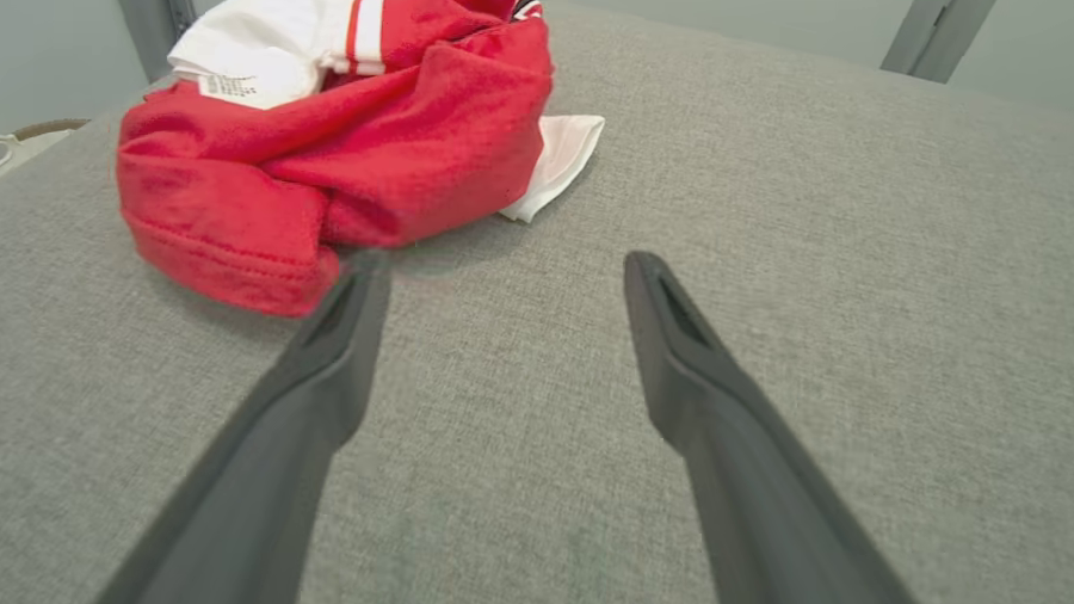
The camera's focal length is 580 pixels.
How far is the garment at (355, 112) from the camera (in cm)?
19.6
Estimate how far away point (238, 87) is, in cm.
22.5
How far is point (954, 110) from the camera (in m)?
0.34
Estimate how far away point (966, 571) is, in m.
0.15
